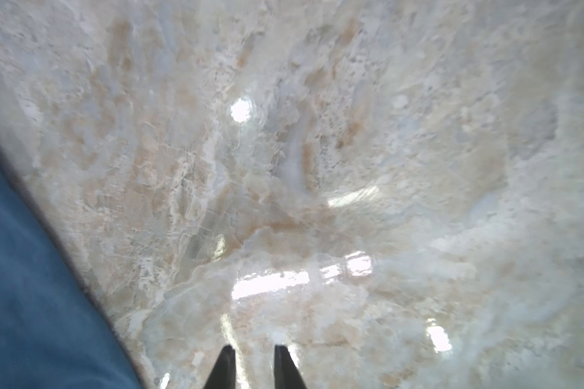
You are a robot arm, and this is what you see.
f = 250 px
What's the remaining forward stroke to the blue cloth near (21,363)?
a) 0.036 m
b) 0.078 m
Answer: a)
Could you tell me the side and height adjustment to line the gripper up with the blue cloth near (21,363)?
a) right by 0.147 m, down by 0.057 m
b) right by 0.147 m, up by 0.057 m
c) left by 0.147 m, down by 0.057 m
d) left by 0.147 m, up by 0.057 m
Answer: c)
